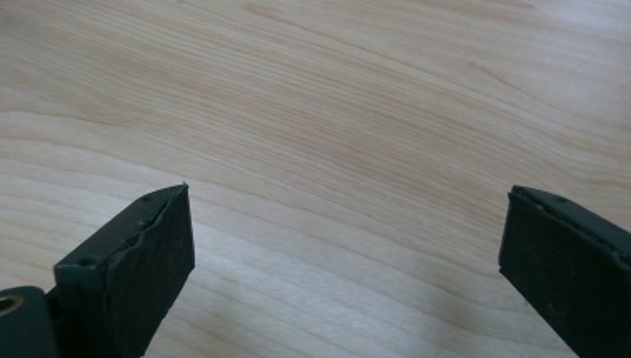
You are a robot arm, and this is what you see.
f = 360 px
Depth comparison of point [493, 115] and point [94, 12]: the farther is point [94, 12].
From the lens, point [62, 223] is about 0.126 meters away.
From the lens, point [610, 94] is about 0.158 meters away.
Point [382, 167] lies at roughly 0.138 meters from the camera.
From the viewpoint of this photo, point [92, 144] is 0.143 meters away.
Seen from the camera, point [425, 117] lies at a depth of 0.150 meters.
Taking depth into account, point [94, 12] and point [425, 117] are 0.175 meters apart.
